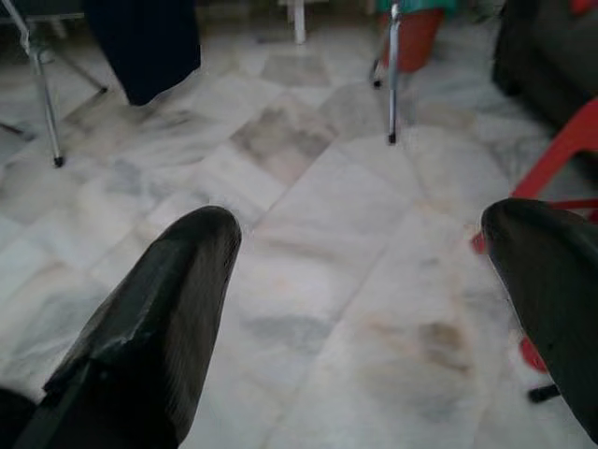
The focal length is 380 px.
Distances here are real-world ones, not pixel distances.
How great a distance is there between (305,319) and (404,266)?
0.273 m

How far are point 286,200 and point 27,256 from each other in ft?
2.236

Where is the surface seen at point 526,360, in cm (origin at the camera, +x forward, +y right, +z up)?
(77.4, 46.1, -28.8)

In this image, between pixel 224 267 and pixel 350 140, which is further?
pixel 350 140

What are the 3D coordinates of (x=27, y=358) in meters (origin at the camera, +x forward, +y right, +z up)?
(0.803, -0.584, -0.296)

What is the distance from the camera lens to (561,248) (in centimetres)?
7.1

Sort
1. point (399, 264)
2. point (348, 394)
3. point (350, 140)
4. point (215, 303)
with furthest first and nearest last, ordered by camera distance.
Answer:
point (350, 140), point (399, 264), point (348, 394), point (215, 303)

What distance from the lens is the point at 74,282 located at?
35.68 inches

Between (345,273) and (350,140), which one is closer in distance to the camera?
(345,273)

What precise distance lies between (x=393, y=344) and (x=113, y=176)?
0.932 meters

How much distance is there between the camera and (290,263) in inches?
36.26

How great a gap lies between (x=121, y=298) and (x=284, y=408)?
0.749 m

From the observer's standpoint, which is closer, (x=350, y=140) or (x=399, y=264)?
(x=399, y=264)

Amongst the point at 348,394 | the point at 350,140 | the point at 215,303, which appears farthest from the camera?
the point at 350,140

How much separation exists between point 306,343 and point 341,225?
32.5 cm

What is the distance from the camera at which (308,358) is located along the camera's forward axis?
782 millimetres

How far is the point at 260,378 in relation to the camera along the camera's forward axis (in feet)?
2.487

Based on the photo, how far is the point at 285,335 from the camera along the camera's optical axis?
2.667 ft

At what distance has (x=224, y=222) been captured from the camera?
9.1 cm

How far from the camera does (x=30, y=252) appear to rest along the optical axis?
0.969 m

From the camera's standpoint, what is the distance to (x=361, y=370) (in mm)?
770

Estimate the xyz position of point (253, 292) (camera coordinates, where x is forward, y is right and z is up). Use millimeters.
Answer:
(876, -110, -168)

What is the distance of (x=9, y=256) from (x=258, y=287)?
25.79 inches
